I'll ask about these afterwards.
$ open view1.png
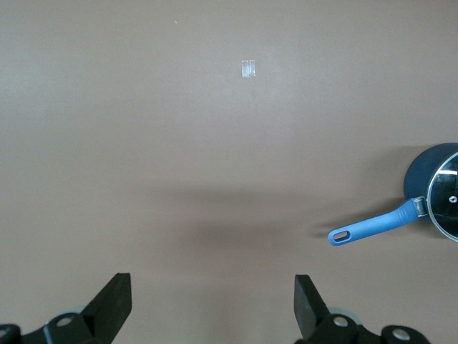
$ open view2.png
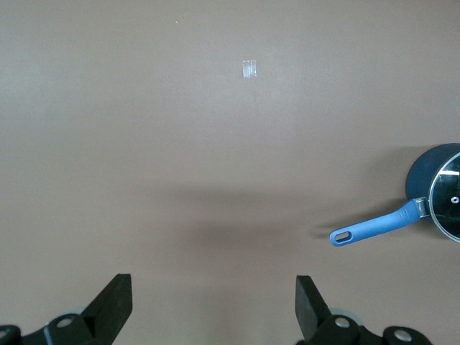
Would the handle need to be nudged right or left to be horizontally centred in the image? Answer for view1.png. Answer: Left
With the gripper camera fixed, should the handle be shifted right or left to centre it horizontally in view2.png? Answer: Left
